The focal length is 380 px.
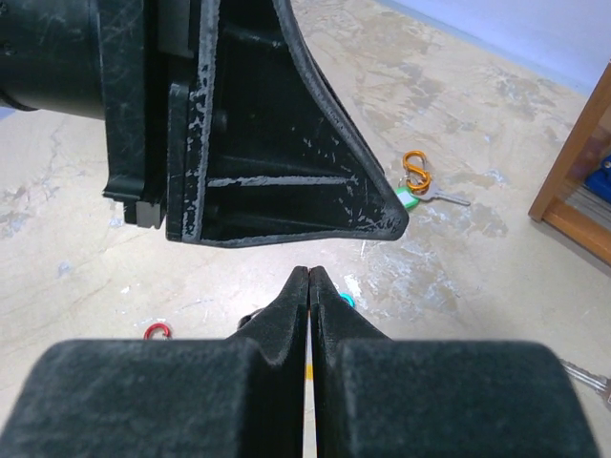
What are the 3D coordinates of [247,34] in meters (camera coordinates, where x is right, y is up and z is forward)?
(-0.016, 0.051, 0.095)

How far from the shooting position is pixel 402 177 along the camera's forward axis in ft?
1.187

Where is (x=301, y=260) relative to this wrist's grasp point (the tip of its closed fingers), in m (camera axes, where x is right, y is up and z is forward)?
(-0.008, -0.008, 0.189)

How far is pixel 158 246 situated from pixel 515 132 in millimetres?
373

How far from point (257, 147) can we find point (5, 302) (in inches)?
15.86

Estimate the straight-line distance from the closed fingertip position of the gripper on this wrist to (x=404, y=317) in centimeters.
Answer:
17.1

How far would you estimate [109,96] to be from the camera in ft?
0.301

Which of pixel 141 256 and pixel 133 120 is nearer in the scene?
pixel 133 120

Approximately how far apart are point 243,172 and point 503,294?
25.3 cm

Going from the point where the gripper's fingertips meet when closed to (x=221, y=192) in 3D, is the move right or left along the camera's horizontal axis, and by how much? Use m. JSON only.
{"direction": "left", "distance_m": 0.028}

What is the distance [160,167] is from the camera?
11.1cm

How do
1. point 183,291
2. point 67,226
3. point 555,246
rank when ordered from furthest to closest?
1. point 67,226
2. point 183,291
3. point 555,246

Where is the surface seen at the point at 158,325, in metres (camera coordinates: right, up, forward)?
(-0.134, -0.081, 0.327)

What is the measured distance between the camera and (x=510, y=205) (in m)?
0.328

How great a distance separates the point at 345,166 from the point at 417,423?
0.337 feet

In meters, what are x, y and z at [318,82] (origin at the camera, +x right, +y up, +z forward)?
(0.002, 0.041, 0.102)

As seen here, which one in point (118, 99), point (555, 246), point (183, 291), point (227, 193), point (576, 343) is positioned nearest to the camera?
point (118, 99)

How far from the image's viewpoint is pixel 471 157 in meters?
0.362

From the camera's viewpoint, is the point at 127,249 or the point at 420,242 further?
the point at 127,249

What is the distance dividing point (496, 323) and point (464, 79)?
281 millimetres

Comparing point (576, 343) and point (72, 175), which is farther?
point (72, 175)

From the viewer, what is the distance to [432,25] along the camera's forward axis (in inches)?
19.05

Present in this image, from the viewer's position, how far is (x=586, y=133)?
222 mm

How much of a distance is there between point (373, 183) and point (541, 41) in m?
0.420

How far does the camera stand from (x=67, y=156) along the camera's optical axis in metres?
0.480

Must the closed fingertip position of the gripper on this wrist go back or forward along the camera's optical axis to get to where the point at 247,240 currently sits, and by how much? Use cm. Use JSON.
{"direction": "back", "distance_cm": 2.5}

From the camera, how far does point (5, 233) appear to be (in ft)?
1.397
